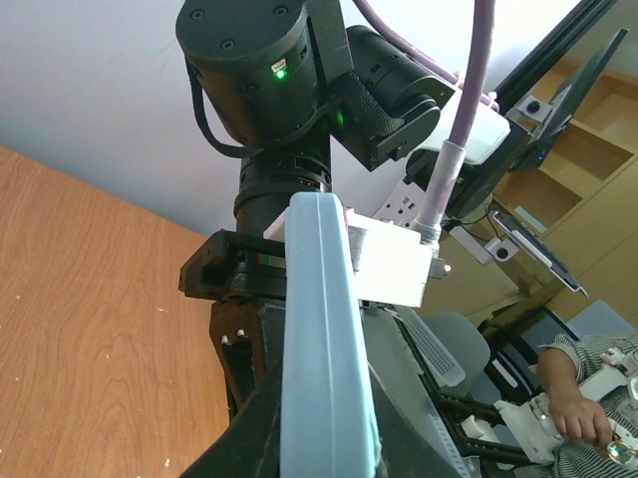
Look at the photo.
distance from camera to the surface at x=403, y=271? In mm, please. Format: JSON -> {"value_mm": 140}
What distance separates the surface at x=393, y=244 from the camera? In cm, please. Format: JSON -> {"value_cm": 13.7}
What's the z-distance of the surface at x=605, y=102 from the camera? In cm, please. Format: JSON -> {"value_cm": 370.6}
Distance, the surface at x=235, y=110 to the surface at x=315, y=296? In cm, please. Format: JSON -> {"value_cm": 13.7}
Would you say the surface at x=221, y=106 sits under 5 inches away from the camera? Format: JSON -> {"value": false}
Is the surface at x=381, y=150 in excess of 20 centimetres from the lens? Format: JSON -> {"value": true}
